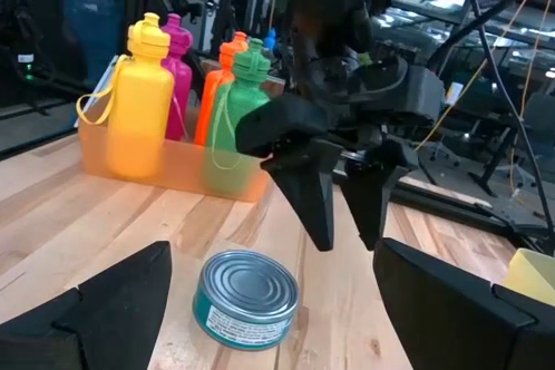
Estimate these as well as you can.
Forward gap along the gripper's pointing direction between gripper tips and the can? No need to be exact.
That'd be 0.14 m.

Tell me how to nudge the arm so it's aiming right at the can. No need to be exact.
Roughly 0.01 m to the left and 0.12 m down.

